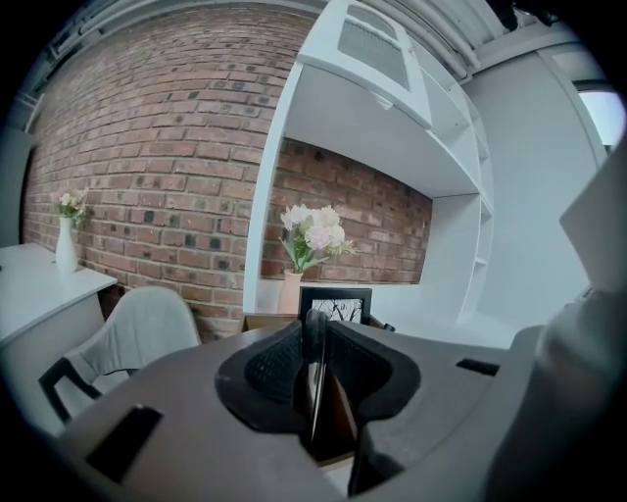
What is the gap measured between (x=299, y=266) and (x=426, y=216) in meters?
0.767

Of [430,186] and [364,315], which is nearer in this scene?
[364,315]

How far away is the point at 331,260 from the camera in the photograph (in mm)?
545

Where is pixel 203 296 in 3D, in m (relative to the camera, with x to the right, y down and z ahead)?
(-0.379, 0.159, 0.421)

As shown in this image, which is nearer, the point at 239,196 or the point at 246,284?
the point at 246,284

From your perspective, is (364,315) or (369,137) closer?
(364,315)

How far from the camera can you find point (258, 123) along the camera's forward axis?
0.393m

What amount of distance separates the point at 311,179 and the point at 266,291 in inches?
15.42

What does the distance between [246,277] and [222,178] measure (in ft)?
1.305

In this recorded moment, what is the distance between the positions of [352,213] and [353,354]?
0.529 meters

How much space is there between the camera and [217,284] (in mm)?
433

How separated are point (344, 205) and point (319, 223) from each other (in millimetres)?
301

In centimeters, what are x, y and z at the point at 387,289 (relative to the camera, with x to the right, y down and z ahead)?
(29.8, 16.5, 56.2)

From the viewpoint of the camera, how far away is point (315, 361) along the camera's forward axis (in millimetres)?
93

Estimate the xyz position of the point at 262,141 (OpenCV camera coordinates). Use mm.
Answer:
(-174, -357, 410)

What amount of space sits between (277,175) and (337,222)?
10.61 inches

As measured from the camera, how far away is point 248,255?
0.166 m

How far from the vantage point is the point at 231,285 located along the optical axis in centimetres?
44.8

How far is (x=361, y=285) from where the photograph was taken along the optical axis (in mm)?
564

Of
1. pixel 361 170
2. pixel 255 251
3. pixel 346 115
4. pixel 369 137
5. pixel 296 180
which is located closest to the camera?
pixel 255 251

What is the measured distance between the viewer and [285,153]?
1.436 ft

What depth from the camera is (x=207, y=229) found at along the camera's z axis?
402 millimetres

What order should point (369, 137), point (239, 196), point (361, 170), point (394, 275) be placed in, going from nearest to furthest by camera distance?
point (369, 137)
point (239, 196)
point (361, 170)
point (394, 275)
